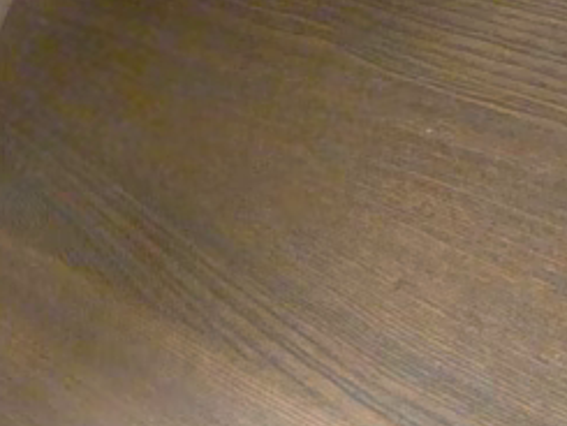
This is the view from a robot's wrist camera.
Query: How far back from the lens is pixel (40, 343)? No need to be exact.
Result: Around 0.50 meters
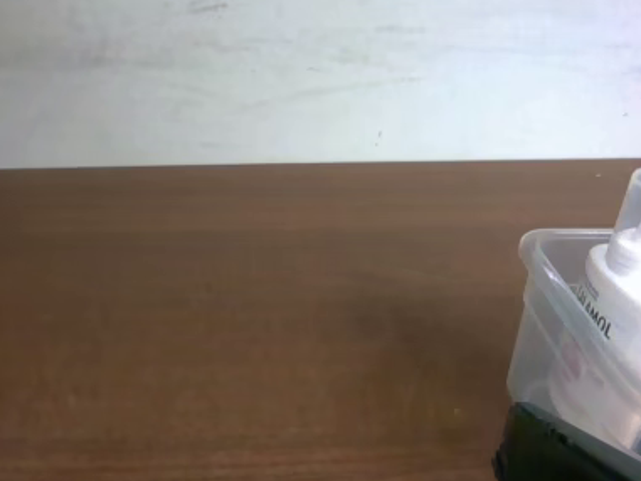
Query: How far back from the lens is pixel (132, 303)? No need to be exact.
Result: Around 0.40 meters
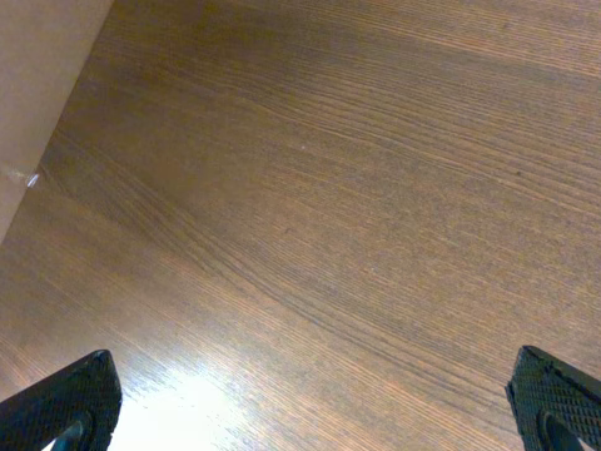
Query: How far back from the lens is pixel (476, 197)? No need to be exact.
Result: Around 0.32 meters
